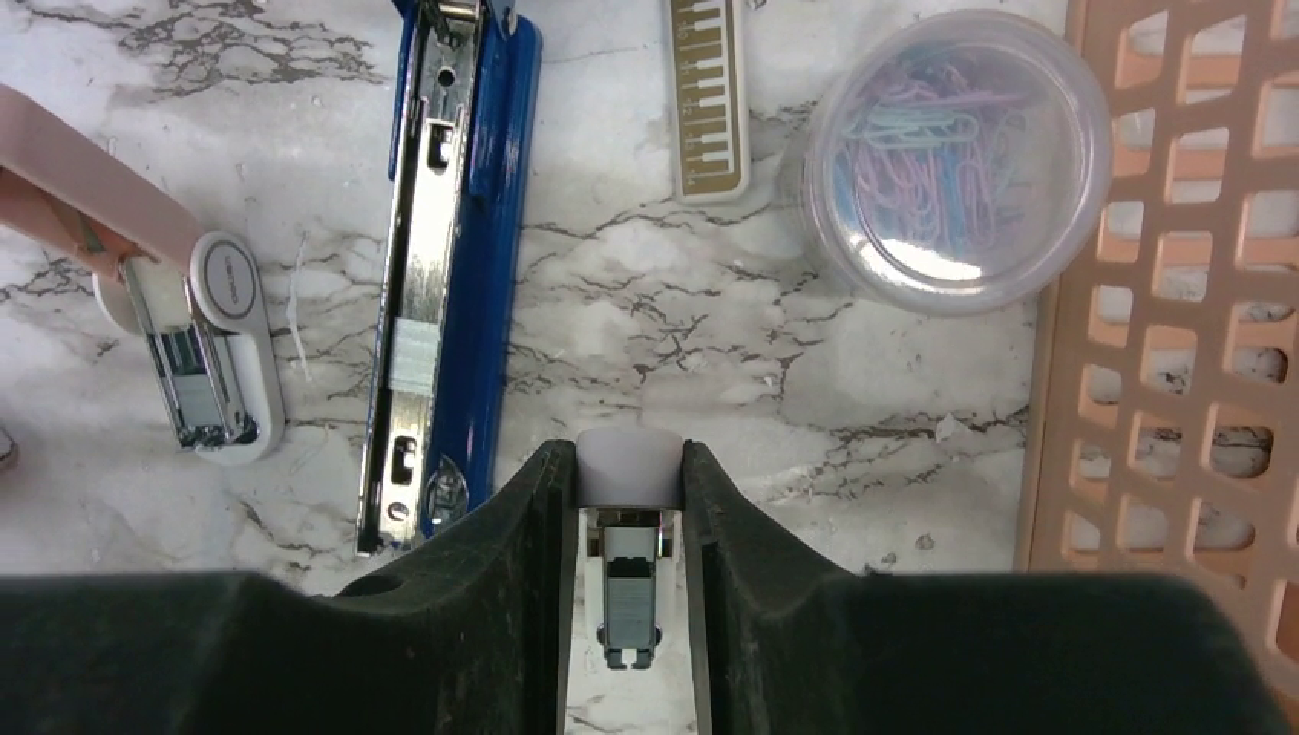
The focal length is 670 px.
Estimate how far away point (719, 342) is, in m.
0.193
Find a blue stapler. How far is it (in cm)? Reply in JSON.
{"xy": [471, 46], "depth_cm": 15.1}
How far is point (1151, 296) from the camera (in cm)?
15.0
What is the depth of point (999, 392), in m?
0.196
